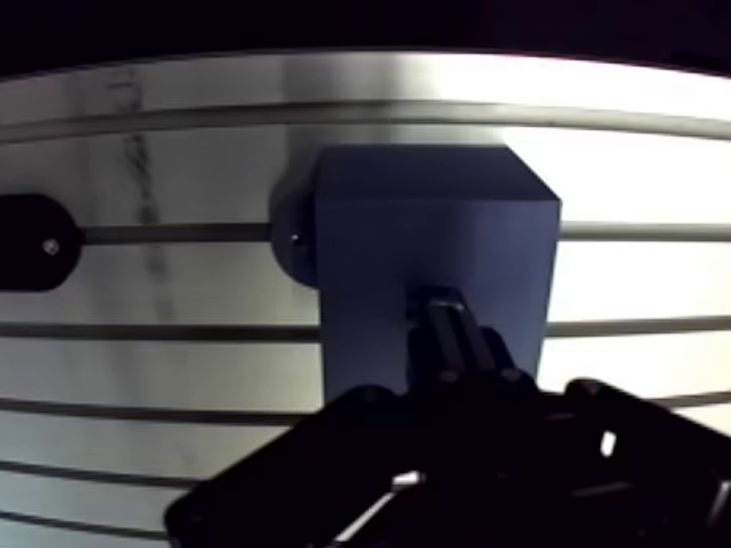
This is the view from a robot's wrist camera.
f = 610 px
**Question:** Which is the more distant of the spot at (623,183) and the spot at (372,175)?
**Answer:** spot at (623,183)

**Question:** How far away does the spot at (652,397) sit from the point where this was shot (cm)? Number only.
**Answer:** 30.2

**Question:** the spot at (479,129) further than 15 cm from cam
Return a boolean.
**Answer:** true

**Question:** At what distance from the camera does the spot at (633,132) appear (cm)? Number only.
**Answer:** 23.7

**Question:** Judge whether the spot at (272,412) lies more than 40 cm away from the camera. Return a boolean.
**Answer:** false

